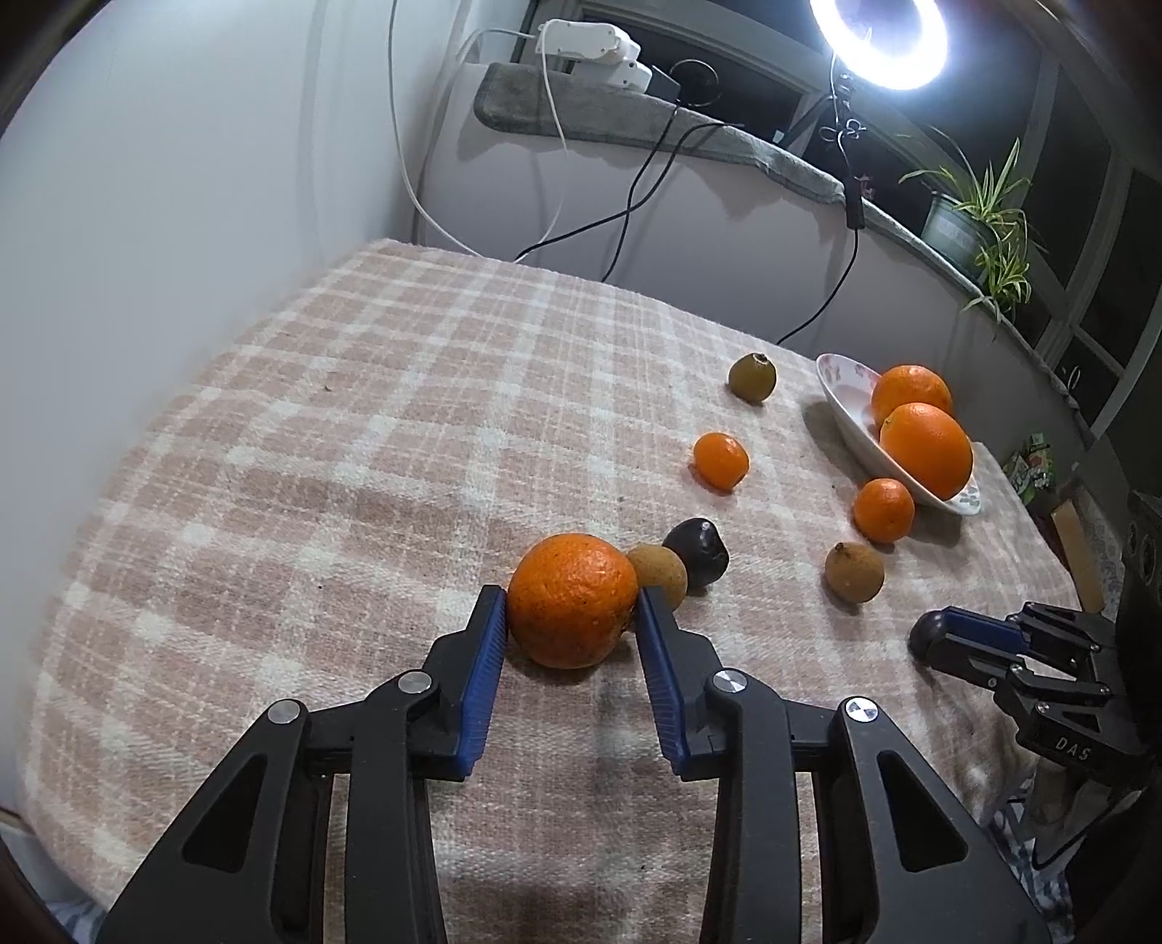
Input: Quick check: how far is the dark fruit at pixel 696,542 from the medium orange at pixel 574,588? In centimeters, please. Answer in a sentence.
Output: The straight-line distance between the dark fruit at pixel 696,542 and the medium orange at pixel 574,588 is 6.4 centimetres.
Input: The medium orange at pixel 574,588 width? In centimeters, please. Answer in a sentence.
Output: The estimated width of the medium orange at pixel 574,588 is 3.2 centimetres.
Input: how far away is the medium orange at pixel 574,588 from the camera in this shot
In centimeters, please. Answer in a sentence.
Output: The depth of the medium orange at pixel 574,588 is 10.7 centimetres.
